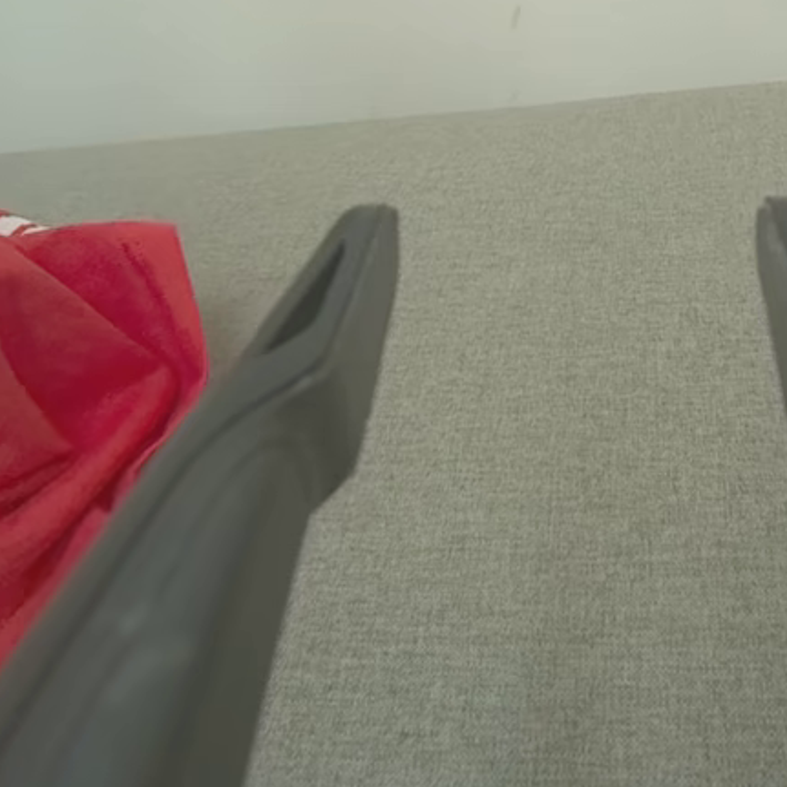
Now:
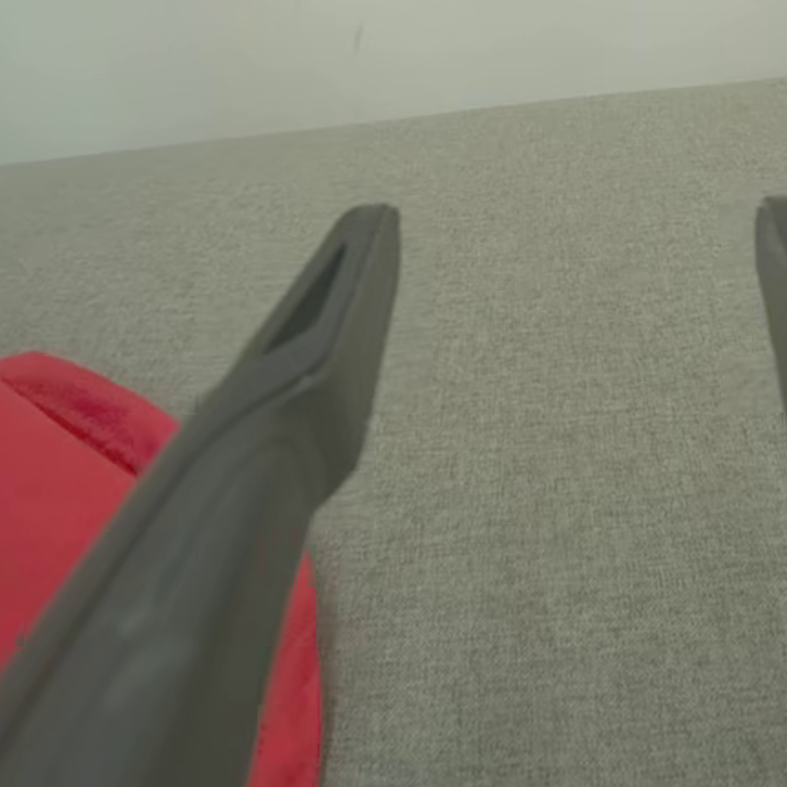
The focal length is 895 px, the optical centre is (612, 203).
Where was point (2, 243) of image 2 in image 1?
[200, 218]
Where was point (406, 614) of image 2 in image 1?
[638, 632]
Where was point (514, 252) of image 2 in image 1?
[711, 251]
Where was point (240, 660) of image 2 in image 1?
on the gripper
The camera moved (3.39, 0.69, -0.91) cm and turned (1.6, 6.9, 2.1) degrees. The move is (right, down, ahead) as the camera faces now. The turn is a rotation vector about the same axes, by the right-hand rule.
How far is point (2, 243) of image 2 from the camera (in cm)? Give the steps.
In image 1: (200, 218)
Lens distortion: too large to triangulate
Depth: about 37.6 cm
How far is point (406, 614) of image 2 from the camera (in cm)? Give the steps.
In image 1: (638, 632)
Lens distortion: small
Corrected for the turn = (638, 632) rotated by (-1.6, -6.9, -2.1) degrees = (546, 665)
Disparity in x = 546 - 406 = 140 px
Pixels from centre = 546 - 612 = -66 px
Depth = (focal length * move right - pixels from centre * move ahead) / disparity = (895 * 3.39 - (-66) * (-0.91)) / 140 = (3034.05 - 60.06) / 140 = 2973.99 / 140 = 21.2 cm
